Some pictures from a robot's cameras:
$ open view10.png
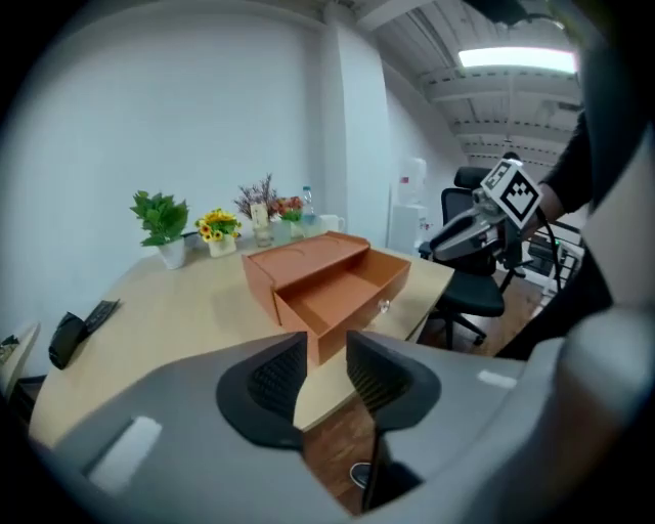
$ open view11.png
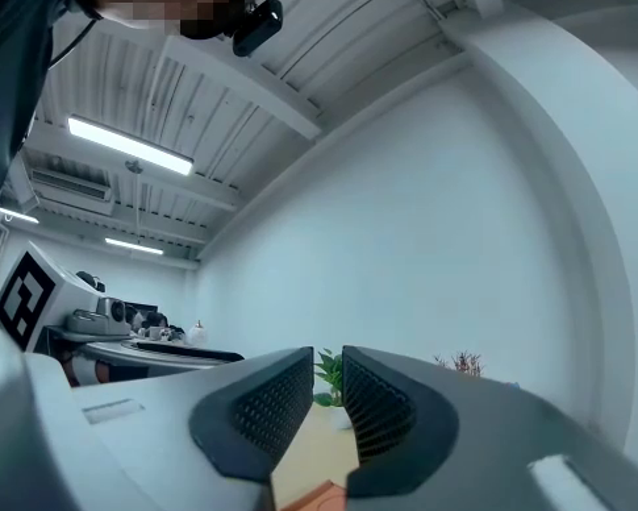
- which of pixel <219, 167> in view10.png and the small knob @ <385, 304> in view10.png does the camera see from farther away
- Pixel <219, 167> in view10.png.
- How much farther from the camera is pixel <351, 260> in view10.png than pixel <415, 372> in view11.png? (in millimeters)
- 285 mm.
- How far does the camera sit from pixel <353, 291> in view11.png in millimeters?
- 1205 mm.
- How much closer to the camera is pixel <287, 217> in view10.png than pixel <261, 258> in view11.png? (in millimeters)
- 1469 mm.
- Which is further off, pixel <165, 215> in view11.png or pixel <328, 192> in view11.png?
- Pixel <165, 215> in view11.png.
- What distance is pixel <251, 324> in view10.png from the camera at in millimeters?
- 228 mm.
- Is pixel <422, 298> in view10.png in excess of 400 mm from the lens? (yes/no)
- No.
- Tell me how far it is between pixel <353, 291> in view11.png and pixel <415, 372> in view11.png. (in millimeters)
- 1160 mm.
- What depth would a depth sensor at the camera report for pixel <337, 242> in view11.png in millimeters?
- 1375 mm.
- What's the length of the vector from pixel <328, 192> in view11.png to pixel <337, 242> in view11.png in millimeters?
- 451 mm.
